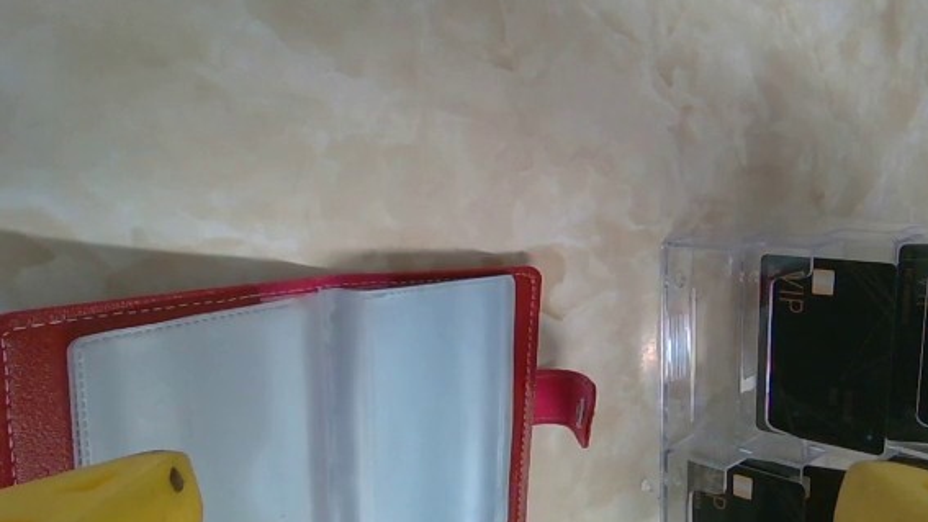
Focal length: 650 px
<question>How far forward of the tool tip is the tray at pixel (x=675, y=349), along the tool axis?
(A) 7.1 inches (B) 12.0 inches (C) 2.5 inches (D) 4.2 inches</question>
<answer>A</answer>
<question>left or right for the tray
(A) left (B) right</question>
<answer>B</answer>
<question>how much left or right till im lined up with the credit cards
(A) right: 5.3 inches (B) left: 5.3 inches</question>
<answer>A</answer>
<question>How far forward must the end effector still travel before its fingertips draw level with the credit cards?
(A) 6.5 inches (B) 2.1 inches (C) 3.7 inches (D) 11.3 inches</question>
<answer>A</answer>
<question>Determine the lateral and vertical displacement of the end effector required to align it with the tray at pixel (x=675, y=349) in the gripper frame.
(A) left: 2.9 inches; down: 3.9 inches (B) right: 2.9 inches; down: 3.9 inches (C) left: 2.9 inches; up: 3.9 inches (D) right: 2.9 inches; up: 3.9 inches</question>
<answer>B</answer>
